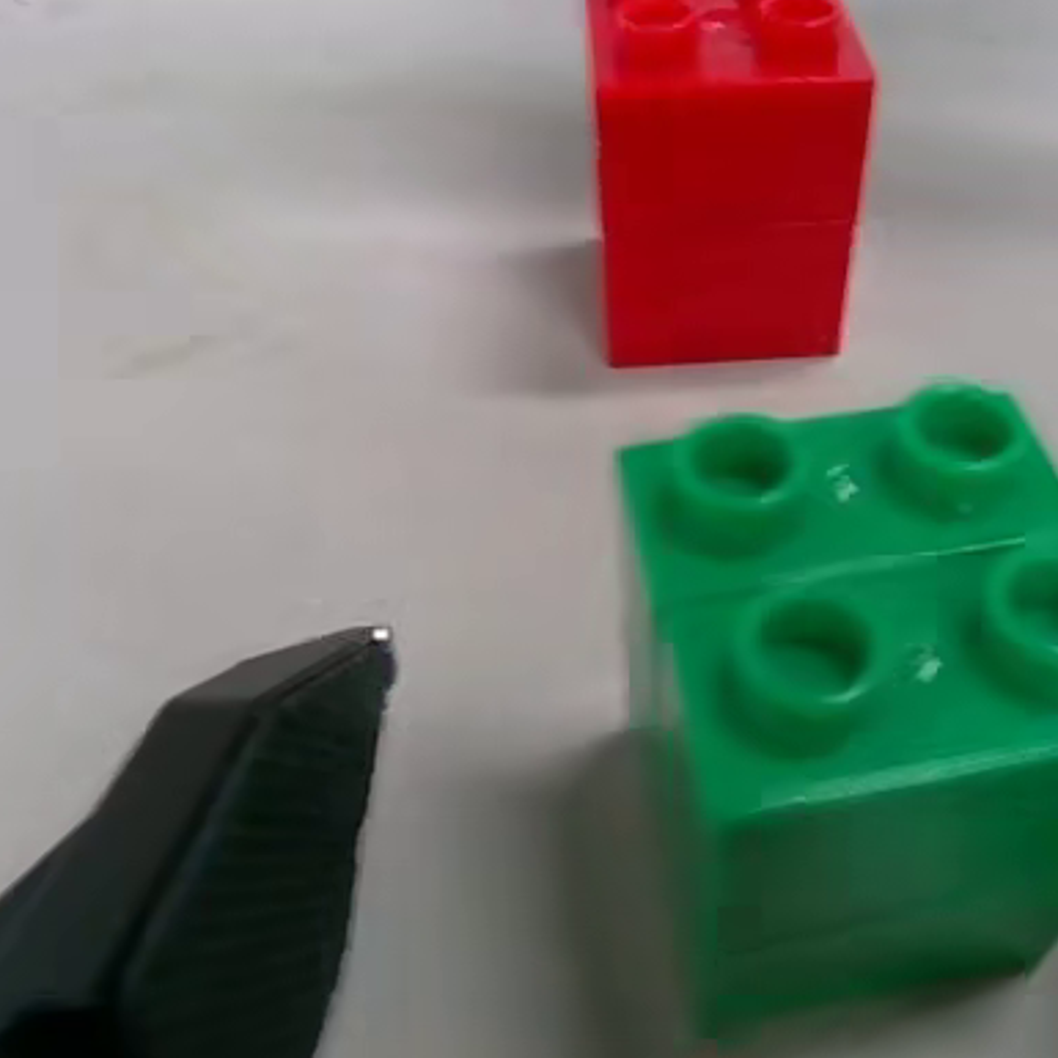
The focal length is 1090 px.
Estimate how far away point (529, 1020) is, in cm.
8.5
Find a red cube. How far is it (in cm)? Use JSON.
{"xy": [732, 177], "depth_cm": 12.4}
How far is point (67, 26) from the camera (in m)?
0.192
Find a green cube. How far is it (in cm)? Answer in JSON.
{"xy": [894, 682], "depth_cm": 7.1}
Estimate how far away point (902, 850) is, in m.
0.073
